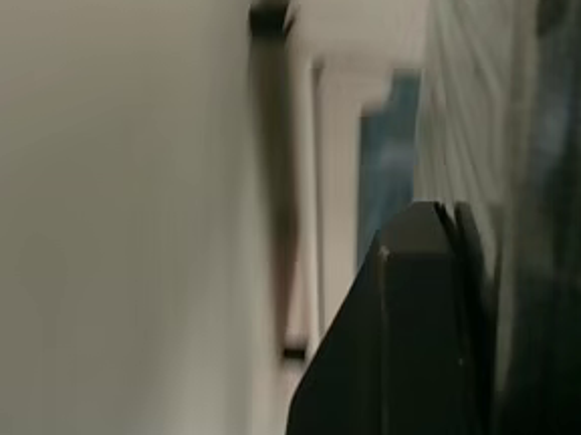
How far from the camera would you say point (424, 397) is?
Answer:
Estimated at 6.1 centimetres.
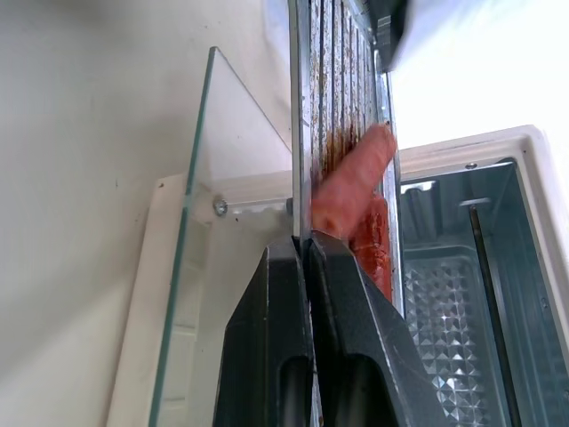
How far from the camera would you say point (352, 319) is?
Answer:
Estimated at 6.2 centimetres.
